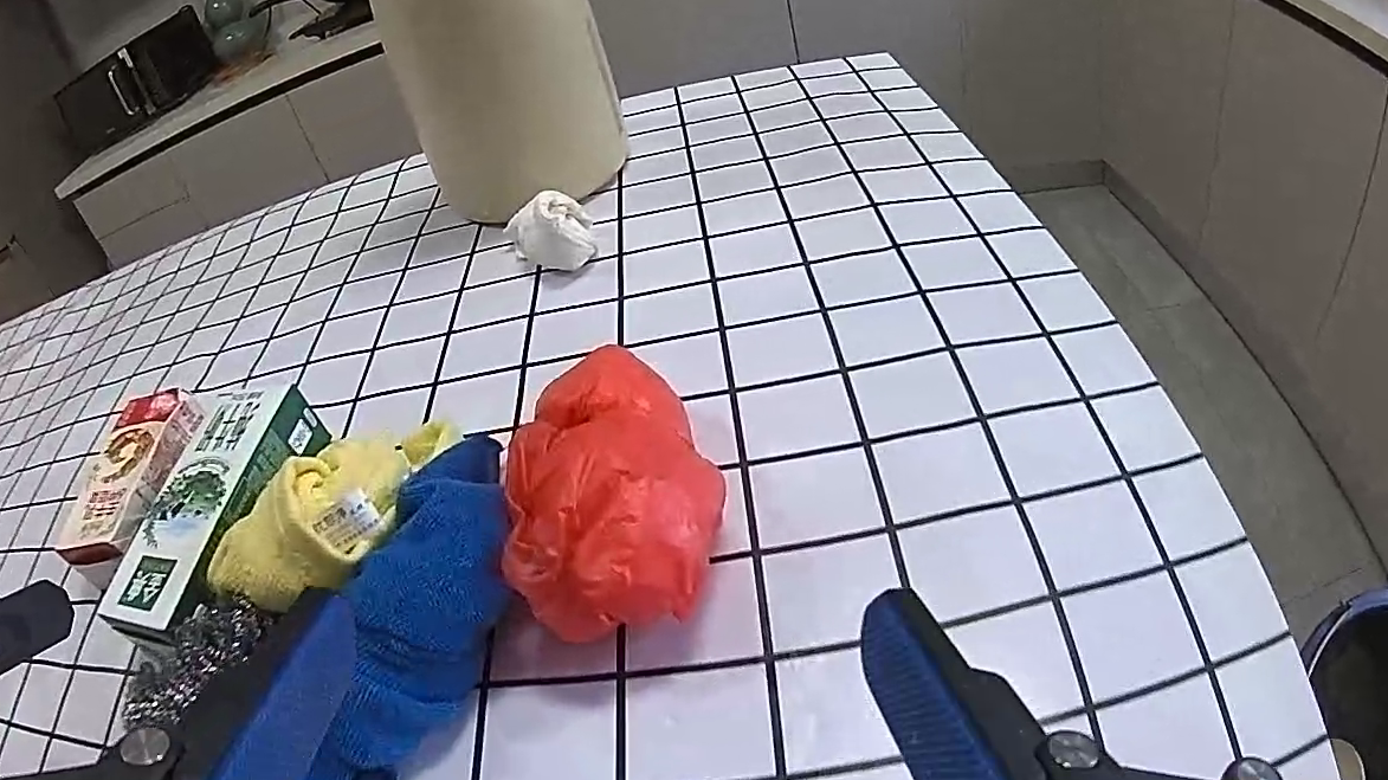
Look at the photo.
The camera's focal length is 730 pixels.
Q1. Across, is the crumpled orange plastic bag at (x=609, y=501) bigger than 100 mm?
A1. no

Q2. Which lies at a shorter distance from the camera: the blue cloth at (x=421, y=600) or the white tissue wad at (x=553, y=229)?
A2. the blue cloth

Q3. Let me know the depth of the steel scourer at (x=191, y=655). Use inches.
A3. 8.4 in

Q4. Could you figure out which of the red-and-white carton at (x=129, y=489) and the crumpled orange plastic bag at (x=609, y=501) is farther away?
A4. the red-and-white carton

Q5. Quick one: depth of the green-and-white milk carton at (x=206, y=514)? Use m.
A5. 0.266 m

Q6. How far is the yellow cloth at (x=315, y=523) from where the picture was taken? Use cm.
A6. 21.7 cm

